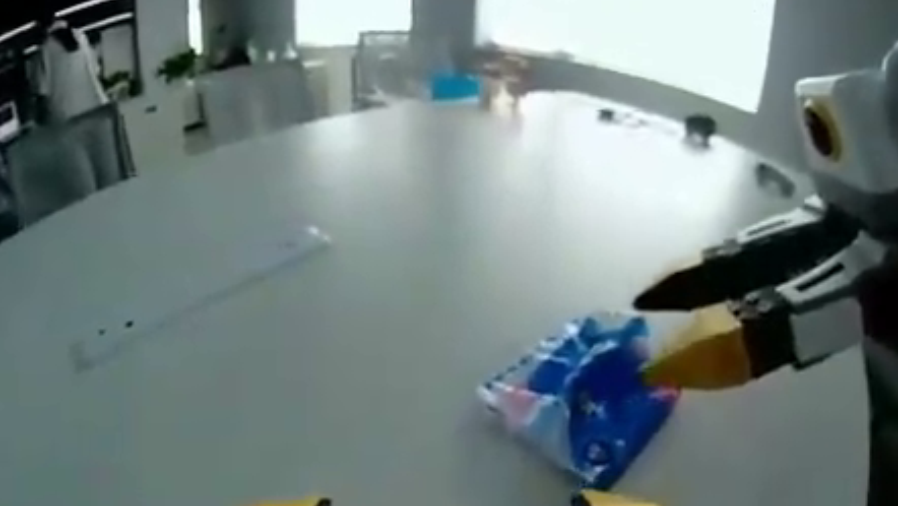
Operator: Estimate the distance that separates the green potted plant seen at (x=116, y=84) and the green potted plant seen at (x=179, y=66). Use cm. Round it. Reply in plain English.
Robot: Just about 224 centimetres.
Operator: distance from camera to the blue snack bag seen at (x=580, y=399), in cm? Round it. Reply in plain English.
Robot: The camera is 27 centimetres from the blue snack bag seen at (x=580, y=399).
